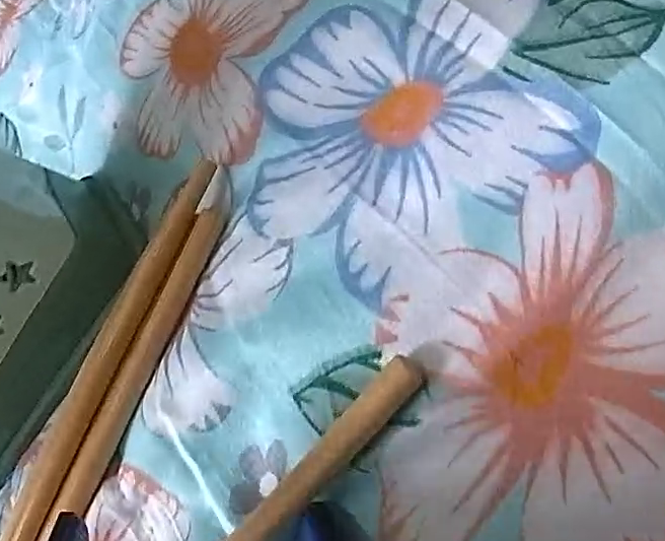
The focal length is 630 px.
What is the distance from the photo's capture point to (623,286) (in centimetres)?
9.2

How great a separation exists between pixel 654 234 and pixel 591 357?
2.2 centimetres

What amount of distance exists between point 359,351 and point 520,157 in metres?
0.05

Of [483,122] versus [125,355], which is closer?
[483,122]

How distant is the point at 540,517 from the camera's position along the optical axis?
0.09 metres

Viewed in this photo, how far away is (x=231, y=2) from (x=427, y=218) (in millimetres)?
88

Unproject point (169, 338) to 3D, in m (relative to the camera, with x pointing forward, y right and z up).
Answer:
(0.146, -0.039, -0.016)

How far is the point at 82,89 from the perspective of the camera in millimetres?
194

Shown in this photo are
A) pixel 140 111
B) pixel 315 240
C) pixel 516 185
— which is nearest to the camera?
pixel 516 185

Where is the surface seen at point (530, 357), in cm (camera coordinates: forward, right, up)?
(9.8, 3.3, -1.3)

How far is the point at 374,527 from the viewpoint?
103mm

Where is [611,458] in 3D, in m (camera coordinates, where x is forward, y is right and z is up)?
(0.086, 0.044, -0.026)

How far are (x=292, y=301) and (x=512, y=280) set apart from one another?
4.6 centimetres

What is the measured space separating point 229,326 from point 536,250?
6.8 centimetres

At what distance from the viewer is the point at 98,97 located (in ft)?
0.62

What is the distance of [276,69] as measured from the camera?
144mm

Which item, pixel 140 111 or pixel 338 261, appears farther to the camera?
pixel 140 111

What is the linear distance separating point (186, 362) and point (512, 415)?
0.08 meters

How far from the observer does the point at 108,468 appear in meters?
0.14

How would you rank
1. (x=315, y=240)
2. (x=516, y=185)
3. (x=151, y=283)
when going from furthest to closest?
(x=151, y=283), (x=315, y=240), (x=516, y=185)

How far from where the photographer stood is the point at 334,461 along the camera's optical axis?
0.11 metres

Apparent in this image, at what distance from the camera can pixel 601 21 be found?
0.330 feet

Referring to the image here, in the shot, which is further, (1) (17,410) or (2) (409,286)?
(1) (17,410)
